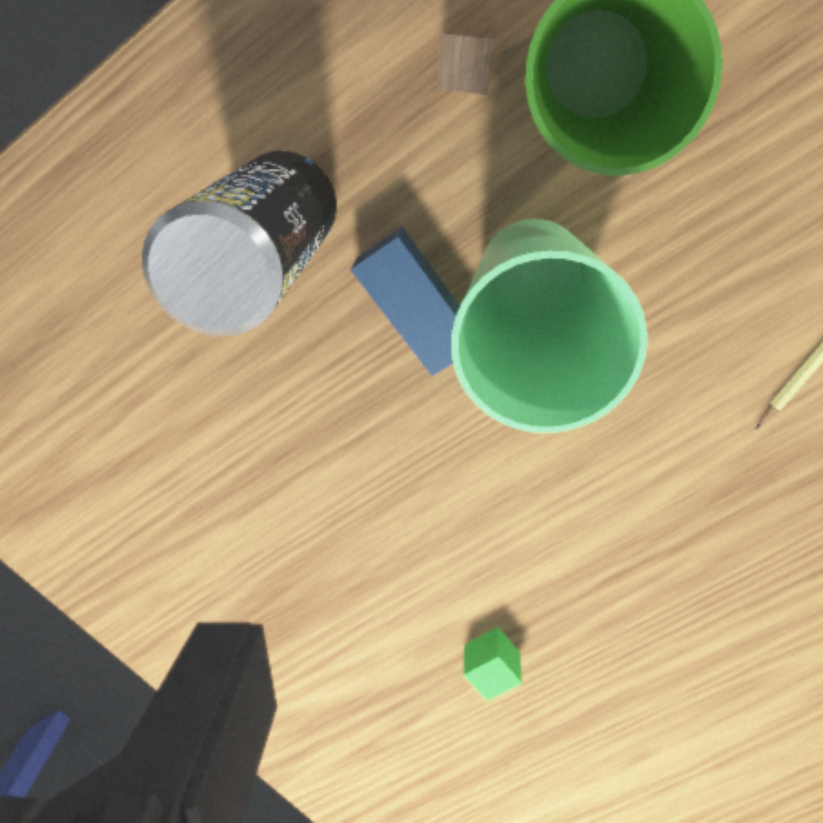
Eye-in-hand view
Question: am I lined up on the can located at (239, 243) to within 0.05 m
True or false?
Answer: false

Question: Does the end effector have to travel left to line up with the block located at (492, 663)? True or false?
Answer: true

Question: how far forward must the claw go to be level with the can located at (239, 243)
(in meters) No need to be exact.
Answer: 0.19 m

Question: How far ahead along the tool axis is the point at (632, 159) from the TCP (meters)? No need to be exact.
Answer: 0.25 m

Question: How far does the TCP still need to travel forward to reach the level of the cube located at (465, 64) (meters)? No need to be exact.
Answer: 0.30 m

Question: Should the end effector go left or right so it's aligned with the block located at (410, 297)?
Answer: left

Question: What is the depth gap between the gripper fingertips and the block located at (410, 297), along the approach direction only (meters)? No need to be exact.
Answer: 0.29 m

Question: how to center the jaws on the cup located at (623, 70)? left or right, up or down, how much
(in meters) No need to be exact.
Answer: right by 0.05 m, then up by 0.06 m

